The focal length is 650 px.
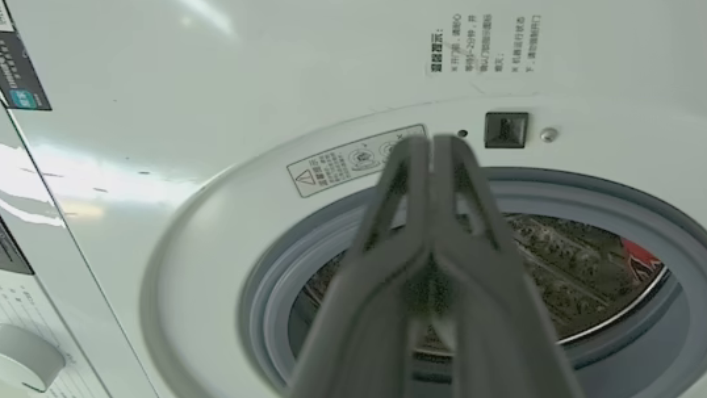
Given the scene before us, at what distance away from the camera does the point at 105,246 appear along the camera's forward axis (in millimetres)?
400

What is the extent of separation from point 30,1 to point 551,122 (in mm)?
247

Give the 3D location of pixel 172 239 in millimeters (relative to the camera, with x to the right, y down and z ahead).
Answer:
(-106, 23, 405)

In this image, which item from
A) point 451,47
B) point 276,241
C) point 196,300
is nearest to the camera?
point 451,47

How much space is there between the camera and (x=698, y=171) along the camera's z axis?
1.122ft

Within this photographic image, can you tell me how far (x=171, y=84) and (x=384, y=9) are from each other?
108 millimetres

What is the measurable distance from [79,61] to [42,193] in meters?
0.10

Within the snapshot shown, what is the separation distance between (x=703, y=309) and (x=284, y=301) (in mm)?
283

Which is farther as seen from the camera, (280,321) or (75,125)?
(280,321)

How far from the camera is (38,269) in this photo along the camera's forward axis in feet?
1.40

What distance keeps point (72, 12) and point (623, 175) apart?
28.6cm

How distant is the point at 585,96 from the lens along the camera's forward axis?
11.33 inches

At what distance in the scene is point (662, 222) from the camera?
37.1 centimetres

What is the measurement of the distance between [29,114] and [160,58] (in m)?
0.08

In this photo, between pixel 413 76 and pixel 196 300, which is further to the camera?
pixel 196 300

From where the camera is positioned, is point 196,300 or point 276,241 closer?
point 276,241

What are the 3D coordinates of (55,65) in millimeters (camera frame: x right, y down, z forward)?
(-136, -62, 306)

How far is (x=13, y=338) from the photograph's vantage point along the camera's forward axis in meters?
0.49

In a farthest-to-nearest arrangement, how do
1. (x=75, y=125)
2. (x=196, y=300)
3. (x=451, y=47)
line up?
(x=196, y=300), (x=75, y=125), (x=451, y=47)

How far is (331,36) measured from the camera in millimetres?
279

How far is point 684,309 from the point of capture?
478mm

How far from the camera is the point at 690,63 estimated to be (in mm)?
270

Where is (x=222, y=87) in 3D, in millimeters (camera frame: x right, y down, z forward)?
(-60, -52, 306)
